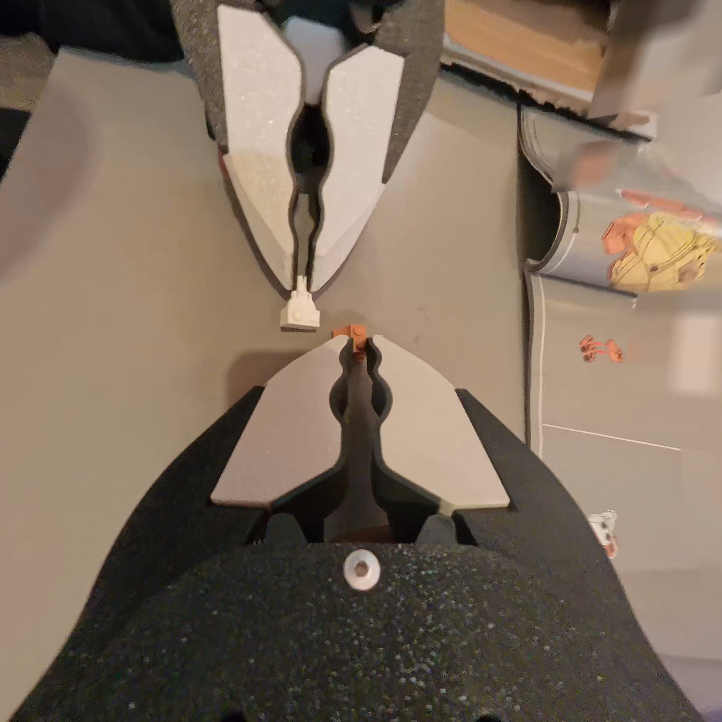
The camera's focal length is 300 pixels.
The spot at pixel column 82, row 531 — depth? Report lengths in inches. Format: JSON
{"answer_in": 4.9}
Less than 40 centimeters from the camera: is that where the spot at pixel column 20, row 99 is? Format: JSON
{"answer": false}
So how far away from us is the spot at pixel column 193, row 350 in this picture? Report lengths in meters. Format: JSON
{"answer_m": 0.151}
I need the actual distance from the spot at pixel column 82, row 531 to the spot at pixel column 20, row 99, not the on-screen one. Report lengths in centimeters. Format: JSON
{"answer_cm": 167.4}
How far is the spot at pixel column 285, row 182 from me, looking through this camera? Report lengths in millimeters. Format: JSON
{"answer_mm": 119}
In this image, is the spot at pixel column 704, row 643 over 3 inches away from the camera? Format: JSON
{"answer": true}
